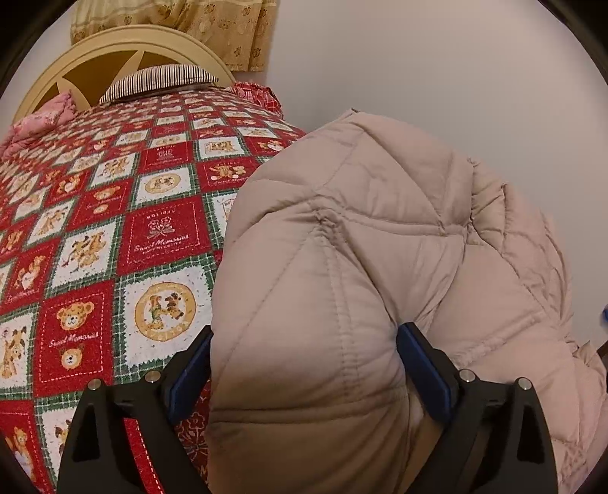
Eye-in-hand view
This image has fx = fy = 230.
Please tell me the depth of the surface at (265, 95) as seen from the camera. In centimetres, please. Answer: 116.3
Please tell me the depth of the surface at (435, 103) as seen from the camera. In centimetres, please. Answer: 84.4
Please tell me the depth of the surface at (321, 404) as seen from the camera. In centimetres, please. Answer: 7.4
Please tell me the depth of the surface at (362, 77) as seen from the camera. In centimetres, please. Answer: 110.4
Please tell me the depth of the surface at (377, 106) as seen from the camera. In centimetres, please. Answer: 113.6
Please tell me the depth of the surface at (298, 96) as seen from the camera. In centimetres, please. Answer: 151.5
